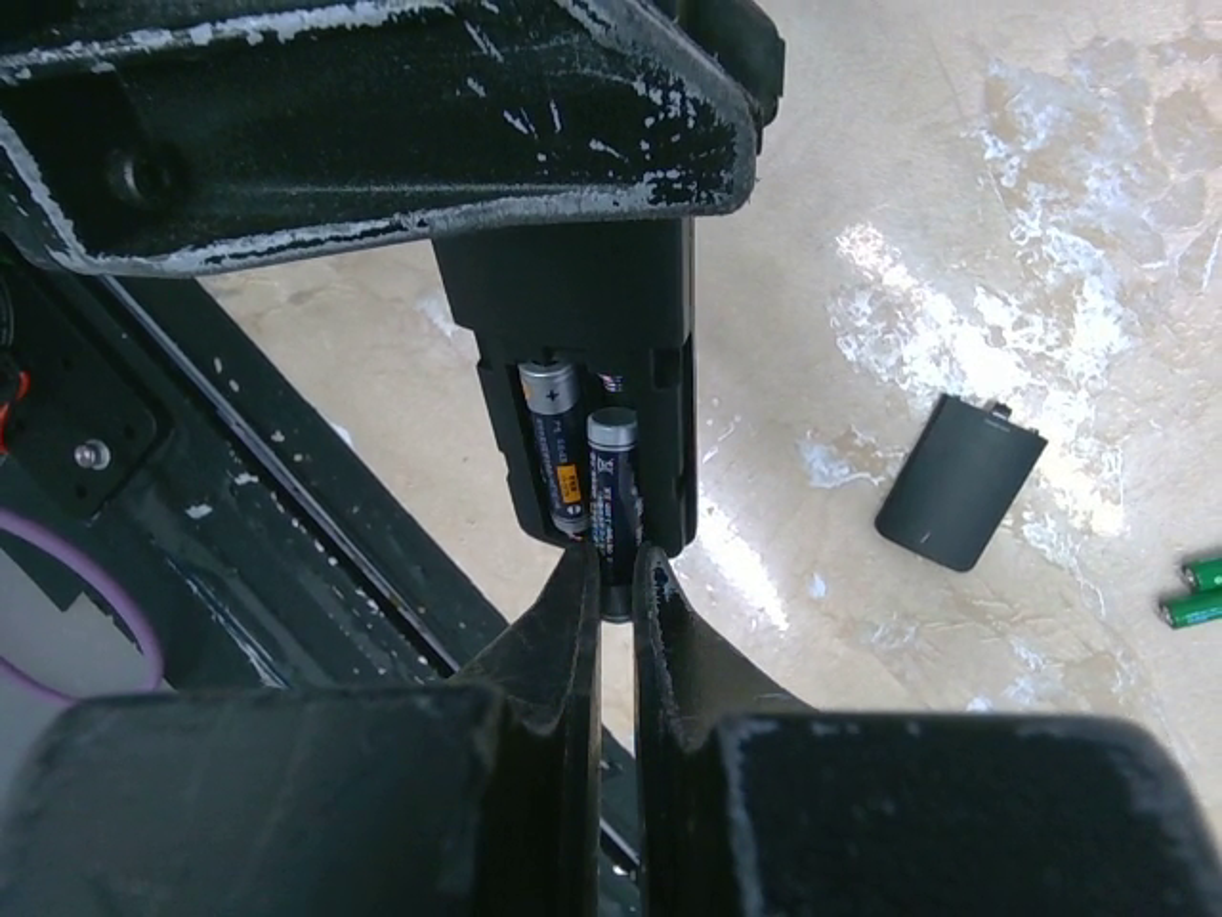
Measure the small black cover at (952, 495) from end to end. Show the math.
Physical span ≈ 5.8 cm
Opposite edges: (921, 553), (1002, 406)
Span in pixels = √((1002 - 921)² + (553 - 406)²) = 168 px
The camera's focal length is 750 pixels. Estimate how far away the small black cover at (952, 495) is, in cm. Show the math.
Distance from the camera = focal length × physical span / span in pixels = 750 × 5.8 / 168 = 25.9 cm
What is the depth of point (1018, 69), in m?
0.240
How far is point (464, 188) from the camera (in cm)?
8.9
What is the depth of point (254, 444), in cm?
32.4
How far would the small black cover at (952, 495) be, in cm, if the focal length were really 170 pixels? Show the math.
Distance from the camera = focal length × physical span / span in pixels = 170 × 5.8 / 168 = 5.9 cm
